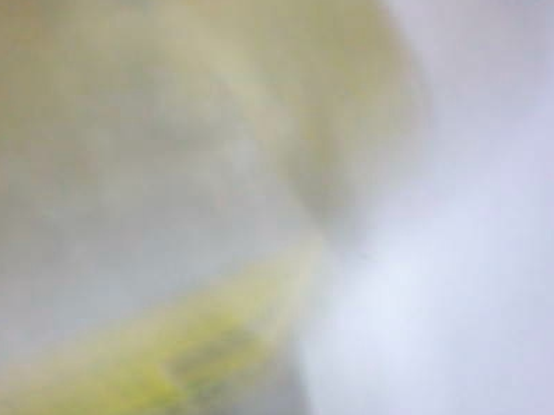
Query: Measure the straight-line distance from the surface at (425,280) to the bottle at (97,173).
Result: 9.0 centimeters
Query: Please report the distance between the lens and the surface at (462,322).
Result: 16.2 centimeters
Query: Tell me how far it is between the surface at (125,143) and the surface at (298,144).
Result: 4.7 centimeters
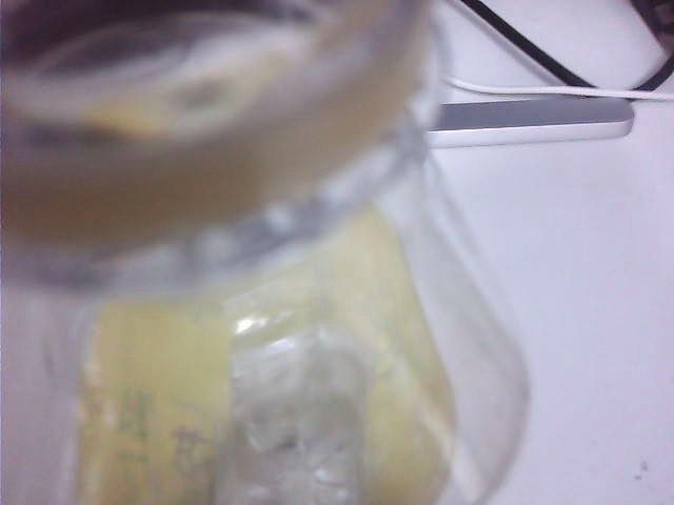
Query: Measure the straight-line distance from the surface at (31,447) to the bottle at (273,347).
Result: 8.4 centimeters
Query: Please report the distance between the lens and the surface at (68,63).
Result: 23.1 centimeters
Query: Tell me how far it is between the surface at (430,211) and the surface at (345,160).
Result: 4.5 centimeters
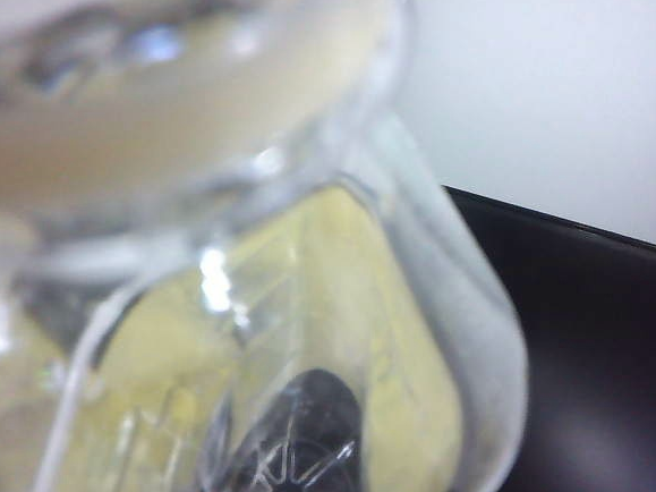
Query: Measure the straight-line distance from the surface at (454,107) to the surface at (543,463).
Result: 20.8 centimeters
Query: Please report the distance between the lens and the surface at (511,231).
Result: 22.6 centimeters
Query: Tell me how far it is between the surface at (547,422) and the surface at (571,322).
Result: 4.4 centimeters
